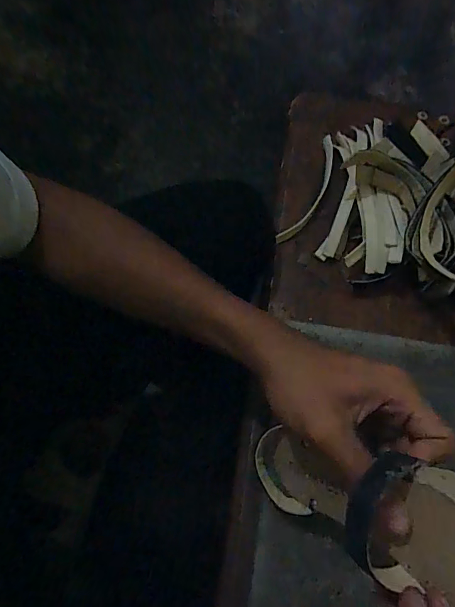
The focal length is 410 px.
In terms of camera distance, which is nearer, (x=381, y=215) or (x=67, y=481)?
(x=381, y=215)

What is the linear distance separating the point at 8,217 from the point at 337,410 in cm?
26.6

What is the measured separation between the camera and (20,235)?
31.3cm

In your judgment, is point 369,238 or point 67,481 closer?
point 369,238

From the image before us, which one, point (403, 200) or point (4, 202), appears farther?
point (403, 200)

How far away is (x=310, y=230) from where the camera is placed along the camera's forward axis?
1.468 ft

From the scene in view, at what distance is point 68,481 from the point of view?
1.733 feet

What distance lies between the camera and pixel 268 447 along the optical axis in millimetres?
349

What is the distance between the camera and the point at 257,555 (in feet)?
1.089

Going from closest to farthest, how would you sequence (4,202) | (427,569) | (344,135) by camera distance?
(427,569)
(4,202)
(344,135)

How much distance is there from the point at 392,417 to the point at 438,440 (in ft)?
0.086

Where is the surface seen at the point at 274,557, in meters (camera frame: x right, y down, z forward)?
(0.038, 0.205, 0.330)

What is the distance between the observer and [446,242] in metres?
0.405

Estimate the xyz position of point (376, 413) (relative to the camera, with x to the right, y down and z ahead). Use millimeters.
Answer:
(90, 66, 247)

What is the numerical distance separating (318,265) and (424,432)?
0.764 ft

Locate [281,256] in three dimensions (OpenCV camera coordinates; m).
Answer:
(0.058, -0.051, 0.444)

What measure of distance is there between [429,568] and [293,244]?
1.009 ft

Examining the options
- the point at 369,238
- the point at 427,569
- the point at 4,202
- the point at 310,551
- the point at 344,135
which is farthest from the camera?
the point at 344,135

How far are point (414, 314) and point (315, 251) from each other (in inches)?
4.79

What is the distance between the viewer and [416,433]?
236 mm

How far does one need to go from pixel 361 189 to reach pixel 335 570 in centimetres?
35.4

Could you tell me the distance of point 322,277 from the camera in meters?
0.433

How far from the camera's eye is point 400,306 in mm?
427
